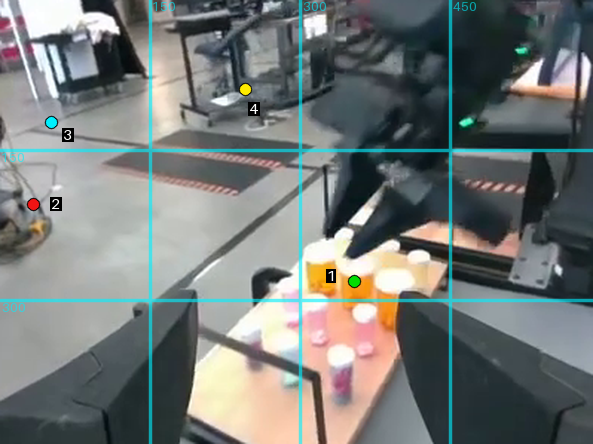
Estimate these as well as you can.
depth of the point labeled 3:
4.9 m
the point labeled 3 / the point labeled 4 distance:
2.1 m
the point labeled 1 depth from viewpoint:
0.6 m
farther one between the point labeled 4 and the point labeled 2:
the point labeled 4
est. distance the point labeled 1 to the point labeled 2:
3.1 m
